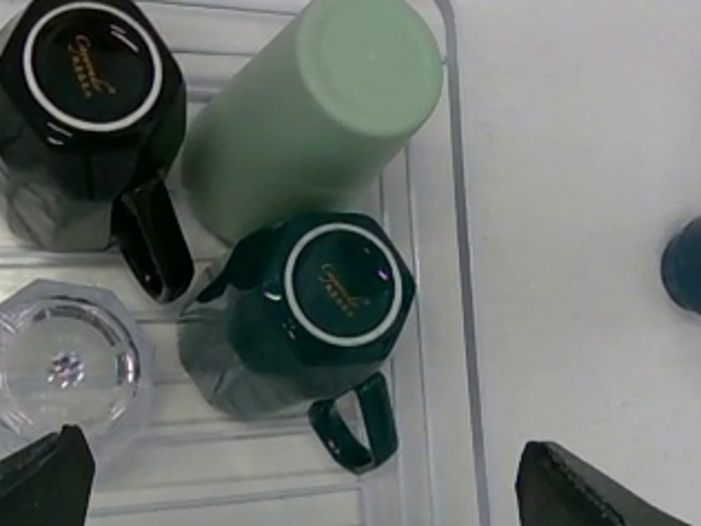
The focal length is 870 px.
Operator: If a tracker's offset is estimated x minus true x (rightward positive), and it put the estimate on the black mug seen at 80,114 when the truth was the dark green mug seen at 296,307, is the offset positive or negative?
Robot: negative
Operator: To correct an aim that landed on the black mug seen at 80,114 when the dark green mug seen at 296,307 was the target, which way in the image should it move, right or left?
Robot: right
